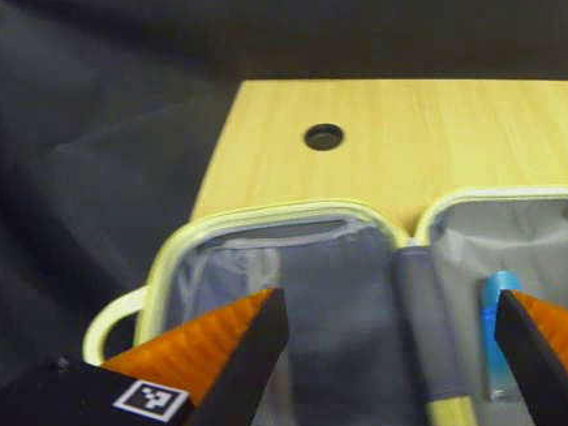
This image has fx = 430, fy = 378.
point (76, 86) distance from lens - 24 in
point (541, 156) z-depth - 20 in
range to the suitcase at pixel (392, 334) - 13 in
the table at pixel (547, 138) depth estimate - 21 in
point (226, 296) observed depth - 16 in
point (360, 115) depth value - 24 in
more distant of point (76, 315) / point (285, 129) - point (76, 315)
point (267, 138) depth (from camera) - 24 in
